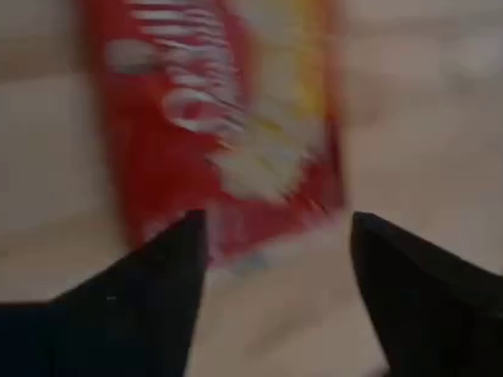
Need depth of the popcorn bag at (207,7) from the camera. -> ~6.7 in
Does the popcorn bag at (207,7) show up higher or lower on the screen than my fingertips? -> higher
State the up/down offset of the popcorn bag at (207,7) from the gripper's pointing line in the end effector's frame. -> up 2.3 in
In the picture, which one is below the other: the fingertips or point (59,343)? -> point (59,343)
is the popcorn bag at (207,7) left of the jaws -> yes
